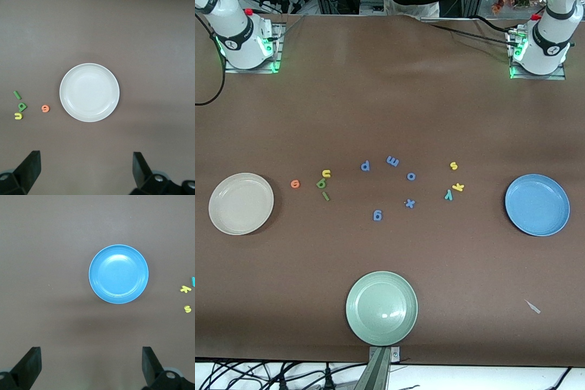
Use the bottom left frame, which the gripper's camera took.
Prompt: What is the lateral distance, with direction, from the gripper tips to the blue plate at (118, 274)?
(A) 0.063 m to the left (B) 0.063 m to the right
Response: (B) 0.063 m to the right

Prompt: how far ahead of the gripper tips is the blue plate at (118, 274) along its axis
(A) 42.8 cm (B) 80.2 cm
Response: (A) 42.8 cm

